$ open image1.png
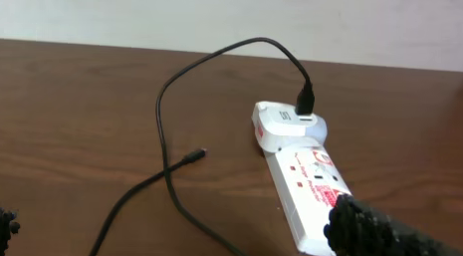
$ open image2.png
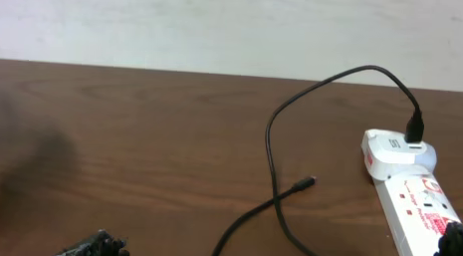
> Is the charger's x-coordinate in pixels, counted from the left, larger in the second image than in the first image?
yes
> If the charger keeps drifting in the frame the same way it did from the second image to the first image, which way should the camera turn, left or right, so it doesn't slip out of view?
left
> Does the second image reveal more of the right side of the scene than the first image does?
no
